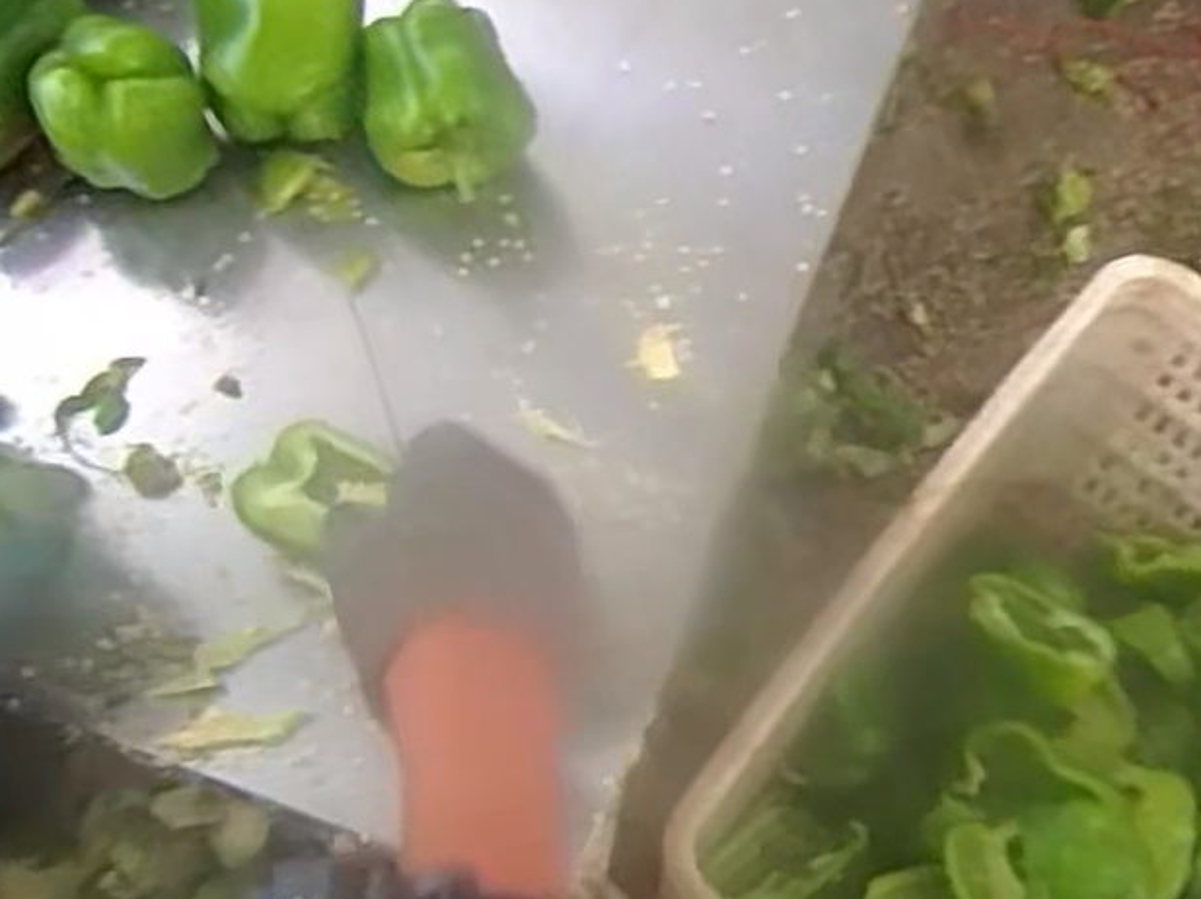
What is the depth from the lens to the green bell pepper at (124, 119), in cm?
70.5
